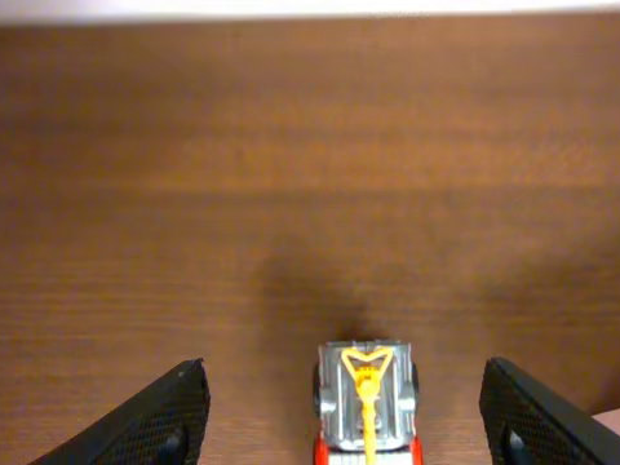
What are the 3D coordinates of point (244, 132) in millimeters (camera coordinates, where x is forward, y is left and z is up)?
(328, 49, 77)

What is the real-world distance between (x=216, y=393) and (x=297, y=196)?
0.481ft

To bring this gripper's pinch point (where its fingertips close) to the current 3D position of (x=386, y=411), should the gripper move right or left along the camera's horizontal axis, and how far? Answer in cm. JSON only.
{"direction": "right", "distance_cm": 3.0}

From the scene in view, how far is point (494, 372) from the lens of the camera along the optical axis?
0.085 metres

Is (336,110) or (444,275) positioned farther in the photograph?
(336,110)

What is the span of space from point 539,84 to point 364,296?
8.39 inches

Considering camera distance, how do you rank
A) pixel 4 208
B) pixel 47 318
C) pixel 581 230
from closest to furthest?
1. pixel 581 230
2. pixel 47 318
3. pixel 4 208

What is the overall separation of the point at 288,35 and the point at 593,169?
0.849 feet

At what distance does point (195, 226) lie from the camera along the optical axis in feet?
1.034

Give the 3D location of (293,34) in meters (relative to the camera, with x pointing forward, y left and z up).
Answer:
(0.344, 0.013, 0.162)

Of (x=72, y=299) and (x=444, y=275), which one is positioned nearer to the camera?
(x=444, y=275)

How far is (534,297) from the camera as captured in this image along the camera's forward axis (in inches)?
10.85

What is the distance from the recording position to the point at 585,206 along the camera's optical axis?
0.935 feet

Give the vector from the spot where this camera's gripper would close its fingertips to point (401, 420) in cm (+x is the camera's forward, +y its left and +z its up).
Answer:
(11.0, -3.8, -6.0)

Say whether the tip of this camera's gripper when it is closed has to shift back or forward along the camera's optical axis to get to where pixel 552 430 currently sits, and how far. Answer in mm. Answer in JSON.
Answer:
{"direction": "back", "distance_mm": 34}

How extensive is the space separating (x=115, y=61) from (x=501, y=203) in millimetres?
326

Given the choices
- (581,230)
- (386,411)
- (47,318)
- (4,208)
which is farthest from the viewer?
(4,208)

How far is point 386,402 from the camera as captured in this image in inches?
8.04

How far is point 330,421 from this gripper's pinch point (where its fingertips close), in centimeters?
13.0

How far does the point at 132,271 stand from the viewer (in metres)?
0.313

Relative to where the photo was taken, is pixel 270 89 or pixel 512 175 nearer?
pixel 512 175

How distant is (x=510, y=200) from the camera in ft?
0.959

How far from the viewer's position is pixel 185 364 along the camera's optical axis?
9.1 cm

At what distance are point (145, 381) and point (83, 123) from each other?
8.09 inches

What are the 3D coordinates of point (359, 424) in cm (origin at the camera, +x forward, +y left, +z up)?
(20.1, -2.4, -9.3)

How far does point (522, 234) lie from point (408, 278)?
0.088m

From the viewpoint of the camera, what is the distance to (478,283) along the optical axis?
0.926 feet
